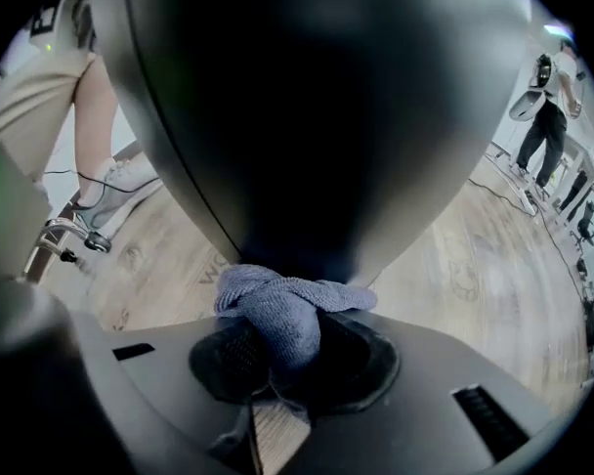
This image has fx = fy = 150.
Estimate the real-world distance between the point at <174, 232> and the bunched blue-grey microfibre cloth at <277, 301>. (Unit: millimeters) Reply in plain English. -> ~233 mm
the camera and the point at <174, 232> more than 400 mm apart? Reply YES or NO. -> NO
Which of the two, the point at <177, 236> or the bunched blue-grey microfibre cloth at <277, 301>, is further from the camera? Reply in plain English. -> It would be the point at <177, 236>.
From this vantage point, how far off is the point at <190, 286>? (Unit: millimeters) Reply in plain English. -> Somewhere near 155 mm.
